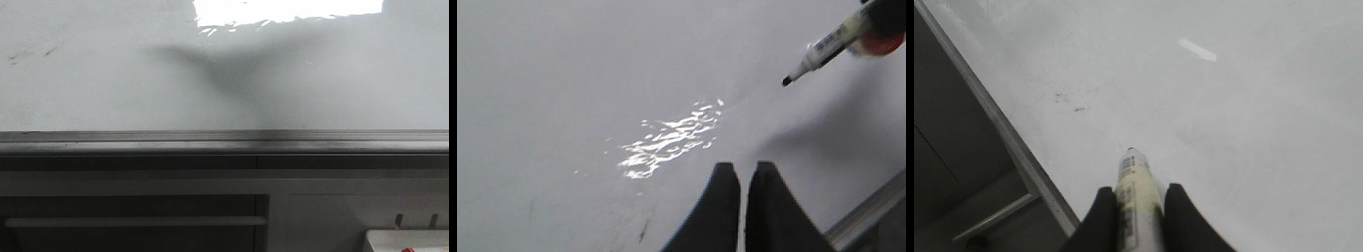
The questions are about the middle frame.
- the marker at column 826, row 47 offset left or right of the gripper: Right by 5.5 centimeters
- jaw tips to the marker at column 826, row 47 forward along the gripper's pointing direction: 18.8 centimeters
